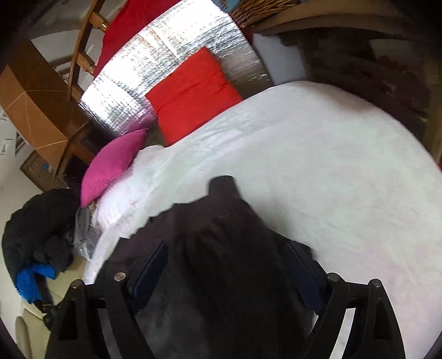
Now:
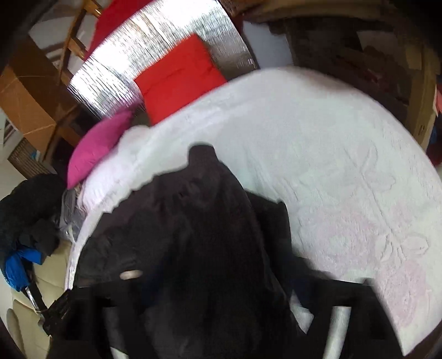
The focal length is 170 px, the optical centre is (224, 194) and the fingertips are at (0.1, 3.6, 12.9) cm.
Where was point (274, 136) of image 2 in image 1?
[296, 166]
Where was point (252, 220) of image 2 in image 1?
[275, 264]
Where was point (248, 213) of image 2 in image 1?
[273, 257]
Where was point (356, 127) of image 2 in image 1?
[379, 154]
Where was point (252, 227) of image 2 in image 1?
[275, 271]
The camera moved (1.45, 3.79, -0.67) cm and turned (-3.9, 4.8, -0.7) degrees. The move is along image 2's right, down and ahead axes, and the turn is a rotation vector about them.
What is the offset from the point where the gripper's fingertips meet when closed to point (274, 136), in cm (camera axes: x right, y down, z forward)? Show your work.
In image 1: (296, 166)
Lens distortion: too large to triangulate
Estimated depth ≈ 26.1 cm
Right of the camera ≈ 8.3 cm
Down from the camera ≈ -9.5 cm
Offset = (right, down, depth) − fingertips = (8.3, -9.5, 26.1) − (0.1, 3.6, 12.9) = (8.2, -13.1, 13.2) cm
Between the fingers? no
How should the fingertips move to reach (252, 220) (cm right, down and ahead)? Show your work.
In image 1: (275, 264)
Lens distortion: too large to triangulate
Estimated depth ≈ 15.9 cm
Right of the camera = (x − centre x) × depth ÷ focal length = (252 − 224) × 15.9 ÷ 170 = 2.6 cm
Down from the camera = (y − centre y) × depth ÷ focal length = (220 − 194) × 15.9 ÷ 170 = 2.4 cm
Offset = (right, down, depth) − fingertips = (2.6, 2.4, 15.9) − (0.1, 3.6, 12.9) = (2.5, -1.2, 3.0) cm
Between the fingers? no
